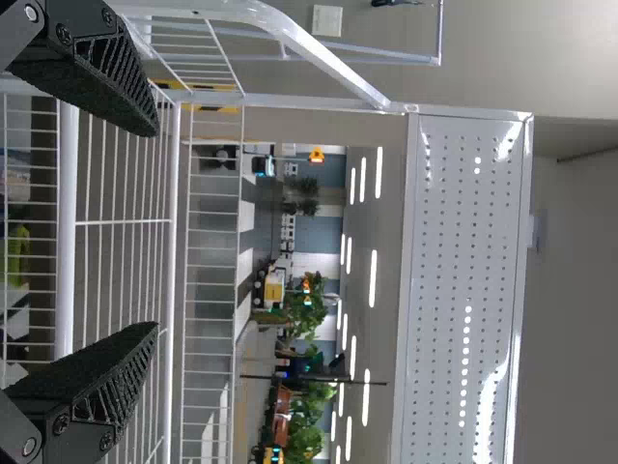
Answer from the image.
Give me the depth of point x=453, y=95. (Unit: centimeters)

154.4 cm

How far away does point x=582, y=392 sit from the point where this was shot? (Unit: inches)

76.0 in

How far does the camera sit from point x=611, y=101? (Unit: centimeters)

152.8 cm

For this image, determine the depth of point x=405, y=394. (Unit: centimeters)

57.4 cm

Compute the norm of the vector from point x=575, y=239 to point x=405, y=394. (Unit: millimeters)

1965 mm

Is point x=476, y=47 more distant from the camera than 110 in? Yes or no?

No

